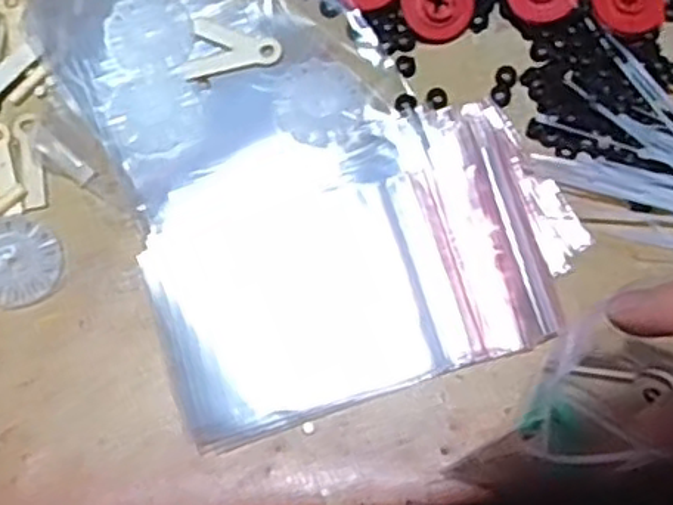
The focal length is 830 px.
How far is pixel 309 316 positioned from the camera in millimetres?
342

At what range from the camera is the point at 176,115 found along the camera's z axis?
368 mm

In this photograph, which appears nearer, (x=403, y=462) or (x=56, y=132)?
(x=403, y=462)

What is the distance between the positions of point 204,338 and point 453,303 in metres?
0.103

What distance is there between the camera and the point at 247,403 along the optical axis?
0.336 m

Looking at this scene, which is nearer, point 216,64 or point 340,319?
point 340,319

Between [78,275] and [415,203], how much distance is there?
0.147 meters

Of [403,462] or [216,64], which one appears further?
[216,64]

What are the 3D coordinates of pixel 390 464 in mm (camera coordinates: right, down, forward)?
(22, 85, 331)

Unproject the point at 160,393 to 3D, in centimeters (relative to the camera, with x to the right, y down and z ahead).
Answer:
(-7.2, 5.8, 34.1)

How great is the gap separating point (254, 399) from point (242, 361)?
16mm

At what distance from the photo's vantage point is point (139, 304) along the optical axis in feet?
1.146

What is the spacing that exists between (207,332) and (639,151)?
20.0 cm

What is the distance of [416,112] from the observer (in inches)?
14.47

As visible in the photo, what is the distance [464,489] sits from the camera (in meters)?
0.325

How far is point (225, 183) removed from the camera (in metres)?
0.355

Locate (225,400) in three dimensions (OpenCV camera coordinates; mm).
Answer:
(-45, 60, 336)

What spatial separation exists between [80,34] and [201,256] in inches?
4.82

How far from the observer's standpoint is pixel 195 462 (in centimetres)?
33.4

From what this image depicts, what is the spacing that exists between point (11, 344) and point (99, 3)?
16.0 cm

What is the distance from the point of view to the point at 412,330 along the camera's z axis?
1.097 ft
